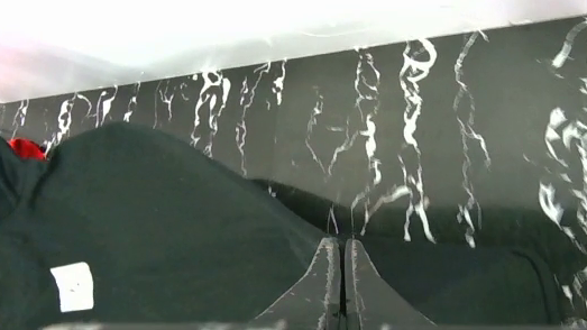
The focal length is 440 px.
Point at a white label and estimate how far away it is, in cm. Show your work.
Position in the image: (73, 285)
Endpoints: (69, 264), (79, 310)
Size in the image = sqrt((79 - 69)**2 + (310 - 264)**2) = 47 px
Physical size ~ 5.1 cm
Depth = focal length * physical size / size in the image = 440 * 5.1 / 47 = 47.7 cm
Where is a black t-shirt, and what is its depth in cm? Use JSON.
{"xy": [154, 211], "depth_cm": 43.3}
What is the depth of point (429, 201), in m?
0.329
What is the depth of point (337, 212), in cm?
36.0
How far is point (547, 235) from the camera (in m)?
0.291
